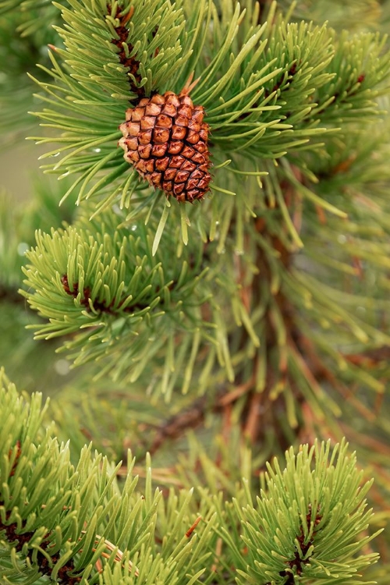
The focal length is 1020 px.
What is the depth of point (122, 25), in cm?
36.3
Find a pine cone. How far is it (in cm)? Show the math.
Pixel: (168, 144)
Edges: (147, 97), (194, 200)
Apparent span = √((194 − 147)² + (200 − 97)²) = 113 px
True span ≈ 4.3 cm
Depth = focal length × true span ÷ apparent span = 1020 × 4.3 ÷ 113 = 38.8 cm
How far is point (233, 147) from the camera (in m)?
0.42
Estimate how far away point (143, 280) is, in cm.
43.3
